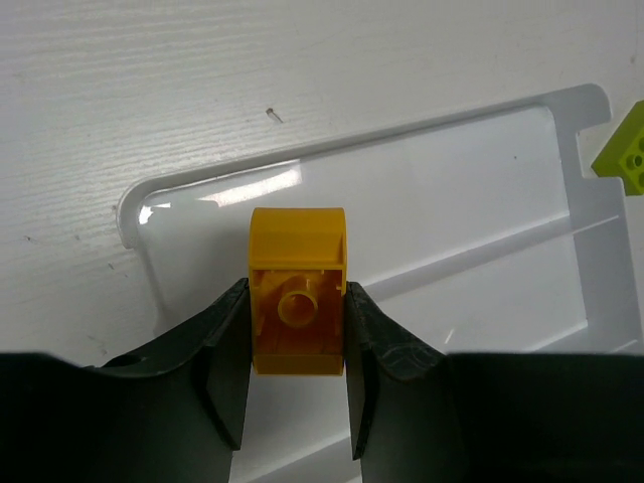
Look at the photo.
The point at <488, 114> and the yellow-orange brick at <299, 236> are 17.0cm apart.
Of the point at <497, 275> and the yellow-orange brick at <299, 236>, the shallower in depth is the yellow-orange brick at <299, 236>.
The point at <289, 118> sits 20.2cm from the camera.
